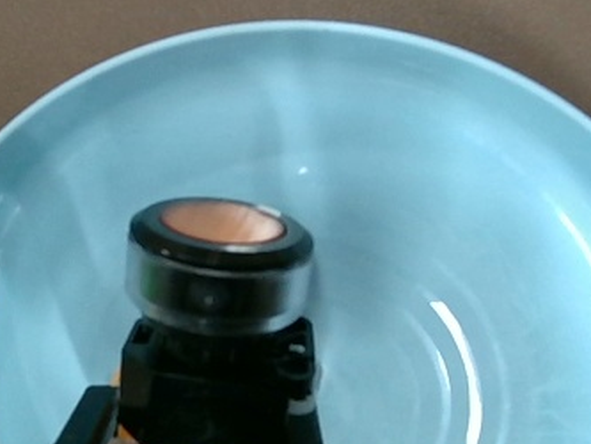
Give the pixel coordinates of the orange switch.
column 213, row 290

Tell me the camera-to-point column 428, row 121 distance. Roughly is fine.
14 cm.

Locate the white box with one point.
No white box in view, so I can't say.

